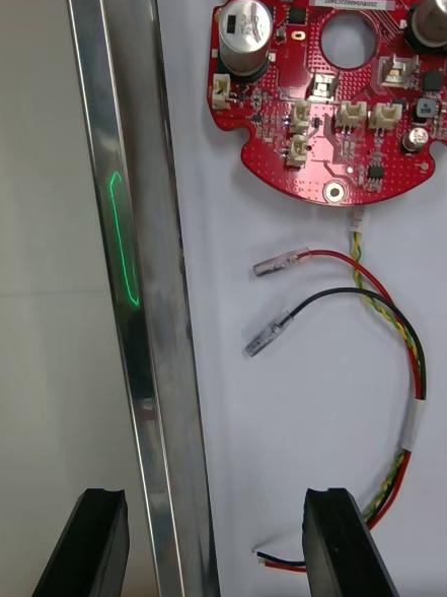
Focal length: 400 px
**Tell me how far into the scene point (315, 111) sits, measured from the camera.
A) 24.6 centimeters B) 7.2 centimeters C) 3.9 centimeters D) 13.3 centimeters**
D

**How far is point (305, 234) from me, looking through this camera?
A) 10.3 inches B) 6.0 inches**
B

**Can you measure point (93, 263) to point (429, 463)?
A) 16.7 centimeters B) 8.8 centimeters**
A

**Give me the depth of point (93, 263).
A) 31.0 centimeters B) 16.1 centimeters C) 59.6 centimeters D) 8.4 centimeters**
B

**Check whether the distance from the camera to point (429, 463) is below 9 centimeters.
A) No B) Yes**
A

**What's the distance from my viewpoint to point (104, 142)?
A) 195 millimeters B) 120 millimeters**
B

